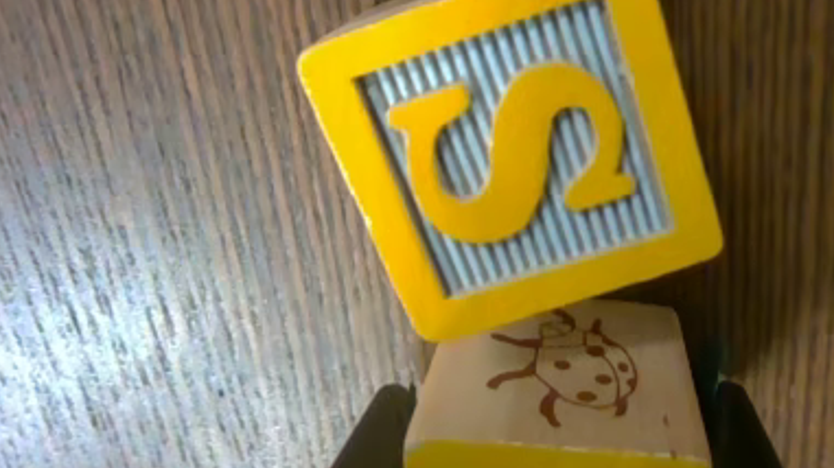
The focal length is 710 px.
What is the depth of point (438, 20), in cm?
6.1
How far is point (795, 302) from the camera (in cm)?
10.4
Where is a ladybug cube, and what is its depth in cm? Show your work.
Pixel: (557, 449)
Edges: (410, 429), (703, 429)
Apparent size = 703 - 410 = 293 px
Actual size ≈ 2.9 cm
Depth = focal length × actual size / apparent size = 710 × 2.9 / 293 = 7.0 cm
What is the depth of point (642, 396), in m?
0.075
